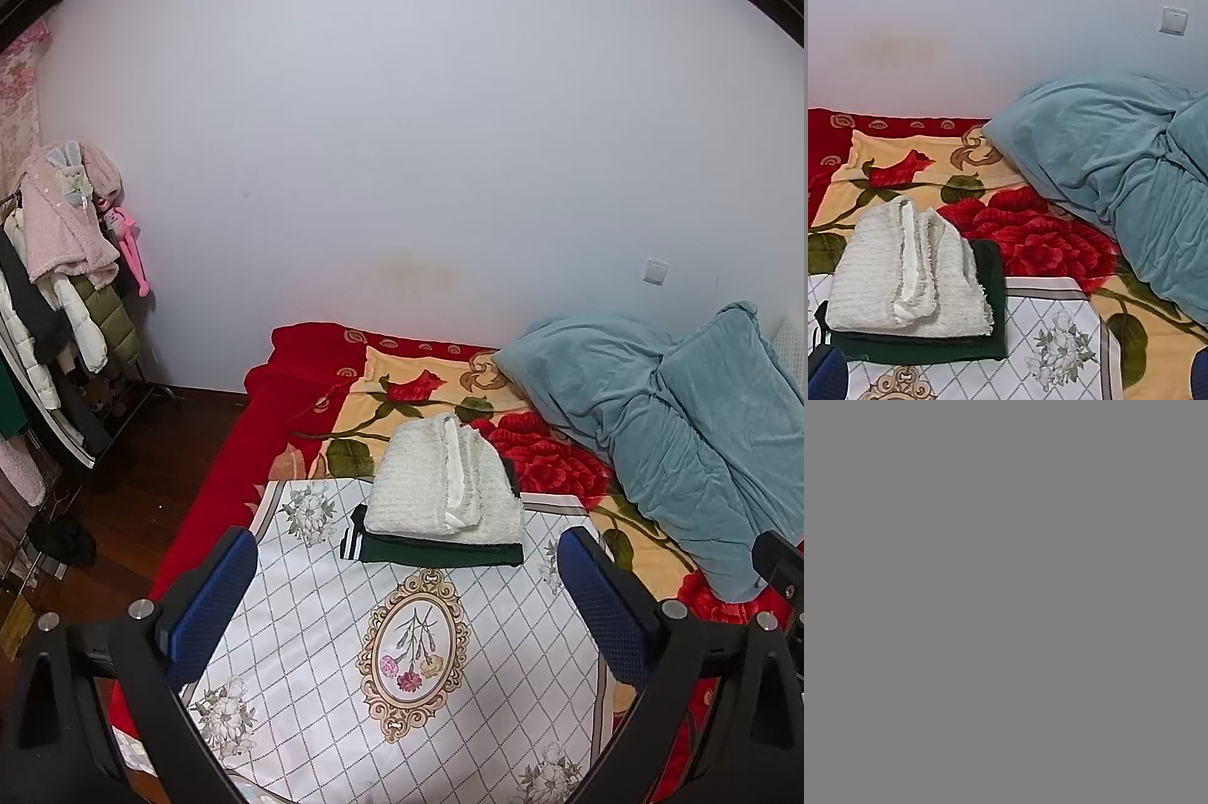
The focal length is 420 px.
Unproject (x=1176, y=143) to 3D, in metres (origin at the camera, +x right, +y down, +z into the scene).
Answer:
(0.429, -0.148, 0.996)

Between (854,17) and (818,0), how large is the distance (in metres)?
0.147

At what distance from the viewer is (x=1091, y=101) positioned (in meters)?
1.064

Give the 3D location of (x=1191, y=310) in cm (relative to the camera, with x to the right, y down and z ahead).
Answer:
(44.7, 26.6, 91.7)

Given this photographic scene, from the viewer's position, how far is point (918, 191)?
1222mm

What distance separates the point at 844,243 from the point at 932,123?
591mm

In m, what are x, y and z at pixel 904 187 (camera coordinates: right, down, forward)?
(-0.314, -0.041, 1.228)

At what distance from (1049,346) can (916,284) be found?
1.114 ft

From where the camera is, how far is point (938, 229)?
32.59 inches

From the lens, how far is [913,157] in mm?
1329

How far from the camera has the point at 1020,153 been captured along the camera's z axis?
44.76 inches

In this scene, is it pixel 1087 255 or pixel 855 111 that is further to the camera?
pixel 855 111

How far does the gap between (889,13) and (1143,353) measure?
124.2cm

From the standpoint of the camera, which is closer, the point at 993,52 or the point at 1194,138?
the point at 1194,138

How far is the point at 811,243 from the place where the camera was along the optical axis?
3.429ft

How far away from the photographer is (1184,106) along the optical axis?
1.042 meters

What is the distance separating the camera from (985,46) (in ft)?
4.290

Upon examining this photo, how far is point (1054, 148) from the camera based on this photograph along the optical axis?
3.497 ft

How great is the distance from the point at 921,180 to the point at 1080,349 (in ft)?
2.257

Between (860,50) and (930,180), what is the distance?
534mm
